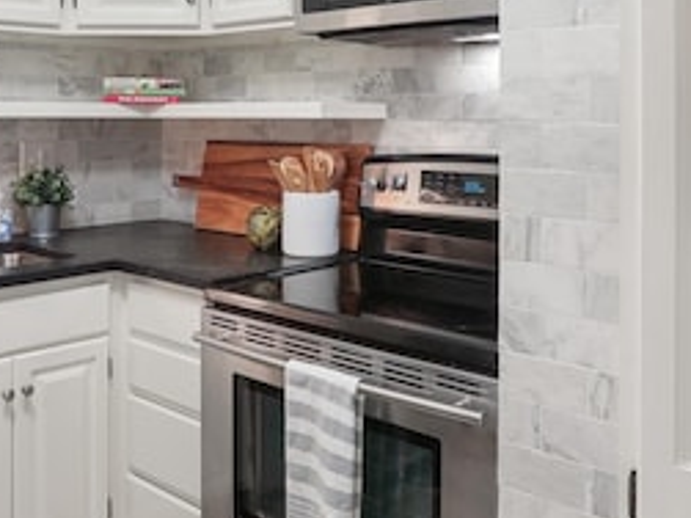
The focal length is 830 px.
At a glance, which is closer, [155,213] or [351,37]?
[351,37]

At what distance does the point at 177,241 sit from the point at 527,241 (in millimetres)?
1602

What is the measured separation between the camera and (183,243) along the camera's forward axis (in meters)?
2.68

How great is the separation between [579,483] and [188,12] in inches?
71.7

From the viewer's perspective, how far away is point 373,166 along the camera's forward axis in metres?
2.51

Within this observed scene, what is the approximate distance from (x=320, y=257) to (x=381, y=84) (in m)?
0.56

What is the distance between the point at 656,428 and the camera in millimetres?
1065

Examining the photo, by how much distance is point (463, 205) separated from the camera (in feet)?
7.53

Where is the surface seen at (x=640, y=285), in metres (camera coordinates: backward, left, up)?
(-1.05, -0.35, -0.03)

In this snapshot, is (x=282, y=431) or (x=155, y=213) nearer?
(x=282, y=431)

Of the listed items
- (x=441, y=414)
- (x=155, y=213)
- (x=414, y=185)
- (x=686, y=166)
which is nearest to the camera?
(x=686, y=166)

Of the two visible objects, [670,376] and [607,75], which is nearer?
[670,376]

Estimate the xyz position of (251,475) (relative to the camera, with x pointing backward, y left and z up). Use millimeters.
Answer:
(-2035, 231, -503)

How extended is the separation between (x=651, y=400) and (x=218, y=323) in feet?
3.92

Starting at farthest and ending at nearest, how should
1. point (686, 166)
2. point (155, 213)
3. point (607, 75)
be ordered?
point (155, 213)
point (607, 75)
point (686, 166)

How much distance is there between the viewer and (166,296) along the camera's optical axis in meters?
2.25

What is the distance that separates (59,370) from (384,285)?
0.92 m

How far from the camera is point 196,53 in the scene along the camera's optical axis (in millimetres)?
3033

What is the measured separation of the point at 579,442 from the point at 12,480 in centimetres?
151

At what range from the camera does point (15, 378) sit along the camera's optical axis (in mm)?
2160

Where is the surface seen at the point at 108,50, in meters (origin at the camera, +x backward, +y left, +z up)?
(-2.99, 0.90, 0.79)

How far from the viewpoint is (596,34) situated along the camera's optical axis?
4.14ft

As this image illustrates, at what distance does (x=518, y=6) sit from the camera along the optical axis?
134cm
